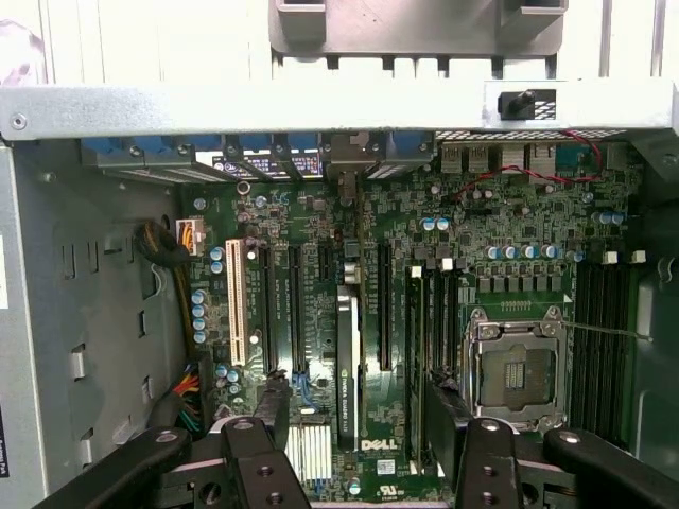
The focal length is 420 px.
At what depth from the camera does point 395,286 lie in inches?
11.62

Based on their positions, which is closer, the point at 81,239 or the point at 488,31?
the point at 81,239

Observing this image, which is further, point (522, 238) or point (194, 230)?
point (522, 238)

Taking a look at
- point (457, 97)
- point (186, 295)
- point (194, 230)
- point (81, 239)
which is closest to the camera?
point (457, 97)

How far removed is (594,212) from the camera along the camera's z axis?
29.4 centimetres

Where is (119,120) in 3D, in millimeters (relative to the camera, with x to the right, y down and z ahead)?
(-71, -45, 134)

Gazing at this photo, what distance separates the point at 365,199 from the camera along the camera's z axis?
0.948 feet

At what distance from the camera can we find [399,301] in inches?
11.65

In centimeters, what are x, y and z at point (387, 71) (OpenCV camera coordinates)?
(3.5, -13.5, 29.9)

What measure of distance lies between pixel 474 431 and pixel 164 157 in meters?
0.15

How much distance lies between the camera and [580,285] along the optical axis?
0.975 feet

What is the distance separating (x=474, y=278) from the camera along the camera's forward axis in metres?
0.30

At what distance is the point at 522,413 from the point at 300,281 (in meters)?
0.19

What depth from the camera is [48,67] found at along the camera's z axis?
287mm

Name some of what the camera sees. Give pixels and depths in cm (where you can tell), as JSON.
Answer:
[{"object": "gpu", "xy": [348, 354]}, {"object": "green motherboard", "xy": [466, 227], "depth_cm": 29.2}]

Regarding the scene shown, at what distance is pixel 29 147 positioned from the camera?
0.15 m

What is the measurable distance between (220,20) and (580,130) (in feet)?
0.82

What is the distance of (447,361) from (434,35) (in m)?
0.23
